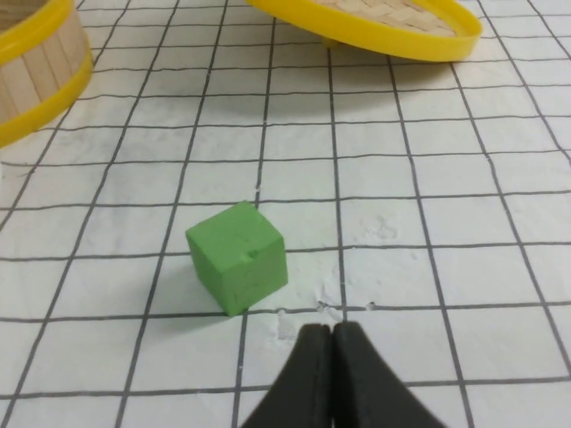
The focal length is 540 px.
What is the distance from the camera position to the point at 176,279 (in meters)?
0.277

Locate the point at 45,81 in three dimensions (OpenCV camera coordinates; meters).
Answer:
(-0.165, -0.091, 0.378)

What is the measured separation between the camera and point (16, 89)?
1.184ft

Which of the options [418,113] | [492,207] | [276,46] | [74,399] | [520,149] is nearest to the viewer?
[74,399]

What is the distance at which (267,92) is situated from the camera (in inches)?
16.12

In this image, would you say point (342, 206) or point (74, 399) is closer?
point (74, 399)

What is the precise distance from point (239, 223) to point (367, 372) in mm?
174

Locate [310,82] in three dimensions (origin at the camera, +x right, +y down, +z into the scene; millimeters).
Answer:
(19, -101, 416)

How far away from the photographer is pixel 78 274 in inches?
11.16

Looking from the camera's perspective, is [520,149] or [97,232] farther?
[520,149]

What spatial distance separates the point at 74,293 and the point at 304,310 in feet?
0.384

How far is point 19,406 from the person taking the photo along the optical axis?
230 mm

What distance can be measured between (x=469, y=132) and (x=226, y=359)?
0.224 m

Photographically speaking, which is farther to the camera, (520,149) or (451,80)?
(451,80)

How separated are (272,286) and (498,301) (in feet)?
0.357

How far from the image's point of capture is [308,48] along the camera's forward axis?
456 millimetres

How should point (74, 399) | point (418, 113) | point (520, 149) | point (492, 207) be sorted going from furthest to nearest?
1. point (418, 113)
2. point (520, 149)
3. point (492, 207)
4. point (74, 399)

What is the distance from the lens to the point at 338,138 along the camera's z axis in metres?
0.361

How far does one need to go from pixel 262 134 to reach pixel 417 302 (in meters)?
0.168

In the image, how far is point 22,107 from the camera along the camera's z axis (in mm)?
369

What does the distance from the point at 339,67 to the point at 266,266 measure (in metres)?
0.235

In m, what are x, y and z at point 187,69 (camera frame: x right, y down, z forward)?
(-0.079, -0.116, 0.438)

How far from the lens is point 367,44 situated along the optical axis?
1.128 feet
